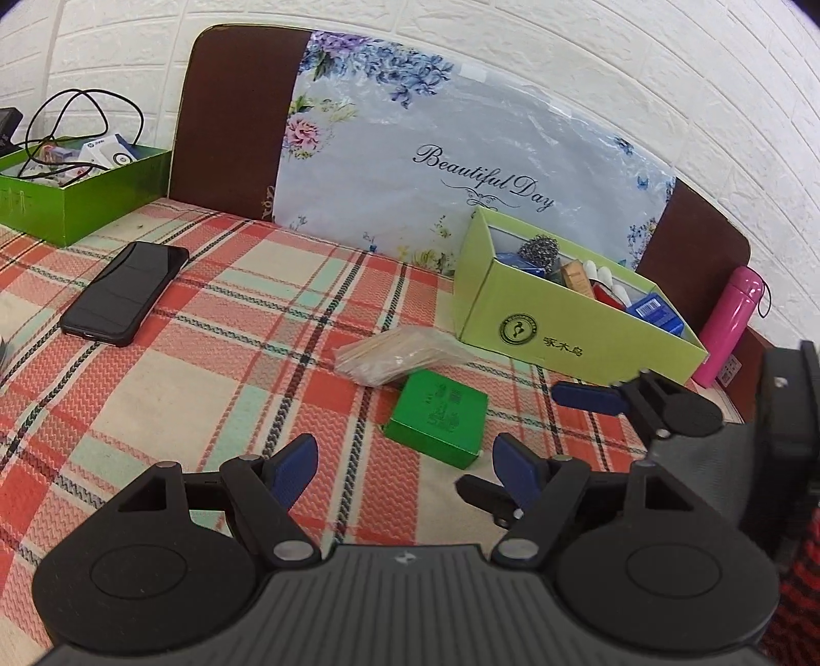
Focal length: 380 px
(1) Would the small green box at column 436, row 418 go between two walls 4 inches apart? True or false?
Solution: True
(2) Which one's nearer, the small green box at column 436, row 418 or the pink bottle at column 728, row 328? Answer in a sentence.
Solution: Of the pink bottle at column 728, row 328 and the small green box at column 436, row 418, the one nearer the lens is the small green box.
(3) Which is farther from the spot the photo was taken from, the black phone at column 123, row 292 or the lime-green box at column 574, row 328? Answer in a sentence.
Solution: Measured from the camera, the farther of the black phone at column 123, row 292 and the lime-green box at column 574, row 328 is the lime-green box.
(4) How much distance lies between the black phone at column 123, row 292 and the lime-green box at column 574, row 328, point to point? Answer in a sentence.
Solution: As the crow flies, the black phone at column 123, row 292 to the lime-green box at column 574, row 328 is 401 millimeters.
